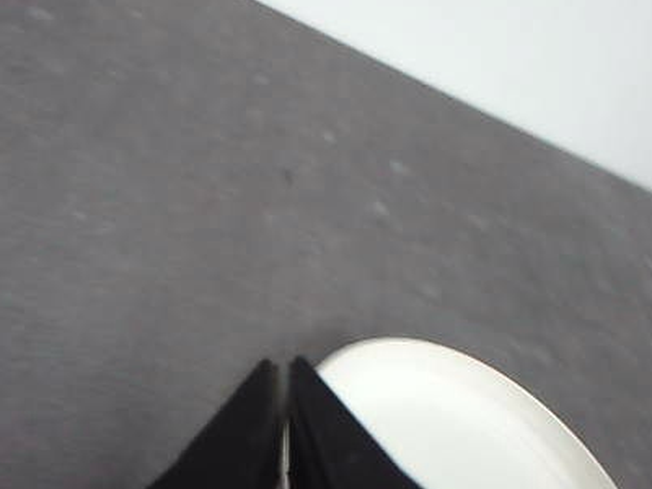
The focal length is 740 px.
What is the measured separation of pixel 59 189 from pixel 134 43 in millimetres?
197

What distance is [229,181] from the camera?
0.485 m

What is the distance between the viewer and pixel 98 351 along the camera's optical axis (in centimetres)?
34.2

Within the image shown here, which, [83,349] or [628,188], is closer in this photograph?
[83,349]

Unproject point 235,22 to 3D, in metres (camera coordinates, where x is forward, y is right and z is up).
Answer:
(0.665, -0.083, 0.204)

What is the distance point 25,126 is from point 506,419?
32.5 centimetres

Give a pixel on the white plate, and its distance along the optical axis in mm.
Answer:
(484, 465), 410 mm

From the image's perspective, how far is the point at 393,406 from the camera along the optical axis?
0.407 m

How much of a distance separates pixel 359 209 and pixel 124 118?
0.579ft

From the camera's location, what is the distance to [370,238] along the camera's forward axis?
1.694 feet

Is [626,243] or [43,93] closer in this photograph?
[43,93]

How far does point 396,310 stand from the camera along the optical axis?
1.555 ft

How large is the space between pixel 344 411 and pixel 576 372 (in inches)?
17.83

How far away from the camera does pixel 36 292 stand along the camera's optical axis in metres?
0.348

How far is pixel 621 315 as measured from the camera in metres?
0.606

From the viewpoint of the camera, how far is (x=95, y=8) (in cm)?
56.4

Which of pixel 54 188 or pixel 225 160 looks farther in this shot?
pixel 225 160

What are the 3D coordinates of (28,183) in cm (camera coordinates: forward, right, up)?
(39.6, -16.3, 3.3)
